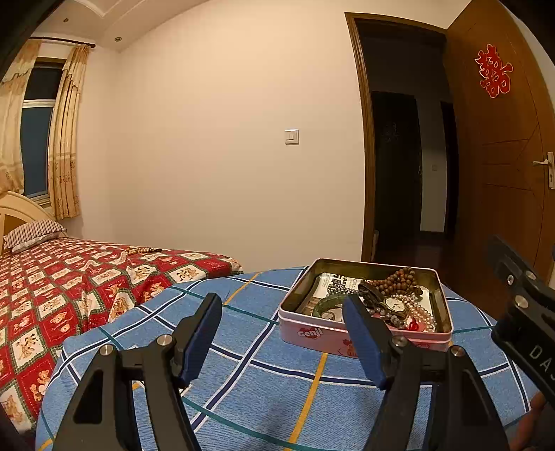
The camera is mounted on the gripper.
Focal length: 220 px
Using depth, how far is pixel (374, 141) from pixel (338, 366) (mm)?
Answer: Roughly 1271 mm in a straight line.
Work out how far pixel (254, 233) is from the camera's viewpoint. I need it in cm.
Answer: I'd say 145.1 cm.
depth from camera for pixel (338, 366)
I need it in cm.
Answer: Estimated at 18.4 cm.
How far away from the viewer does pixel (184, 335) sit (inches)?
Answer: 3.0 in.
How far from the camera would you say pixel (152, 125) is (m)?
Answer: 1.465 m.
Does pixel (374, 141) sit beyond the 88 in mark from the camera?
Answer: no
